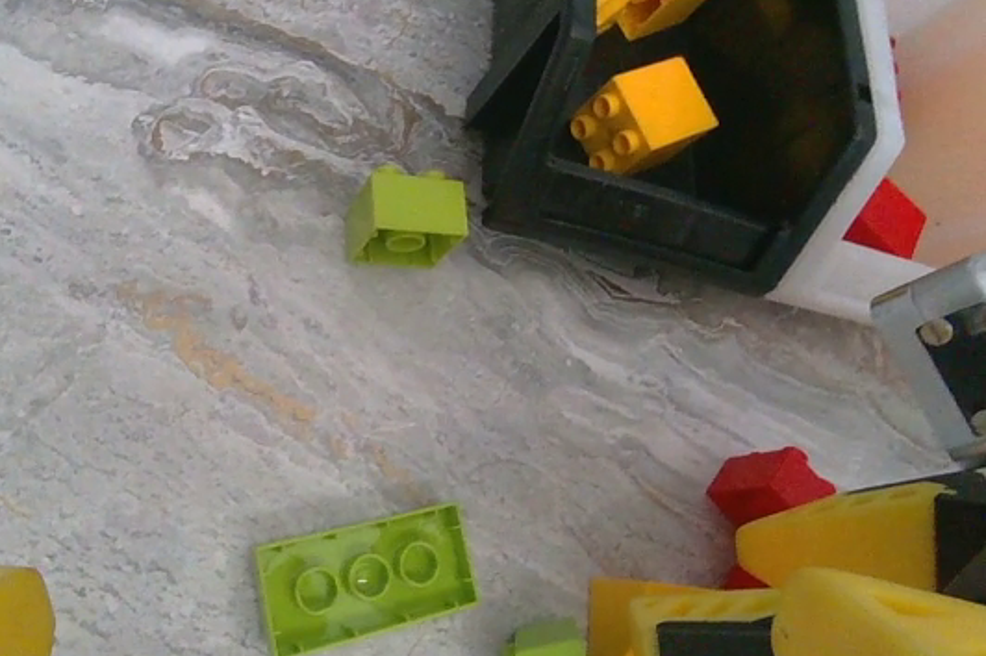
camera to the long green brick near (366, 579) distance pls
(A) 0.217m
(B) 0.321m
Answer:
A
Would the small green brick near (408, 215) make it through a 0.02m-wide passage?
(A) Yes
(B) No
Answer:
B
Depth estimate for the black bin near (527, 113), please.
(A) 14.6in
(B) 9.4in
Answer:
B
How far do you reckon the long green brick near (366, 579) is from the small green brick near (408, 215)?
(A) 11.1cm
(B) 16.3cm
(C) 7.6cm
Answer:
A
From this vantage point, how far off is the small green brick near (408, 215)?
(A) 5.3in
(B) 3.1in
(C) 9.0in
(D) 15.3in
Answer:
C
